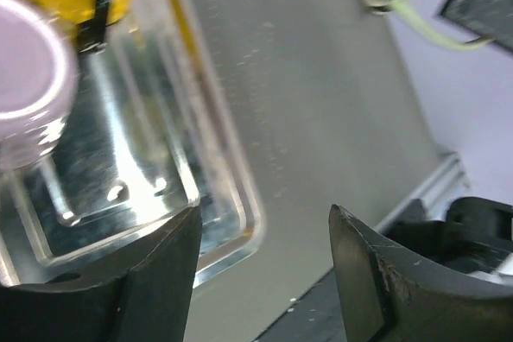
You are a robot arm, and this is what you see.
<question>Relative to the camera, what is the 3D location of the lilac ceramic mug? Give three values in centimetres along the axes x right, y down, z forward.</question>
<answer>(-12.5, -5.3, 17.9)</answer>
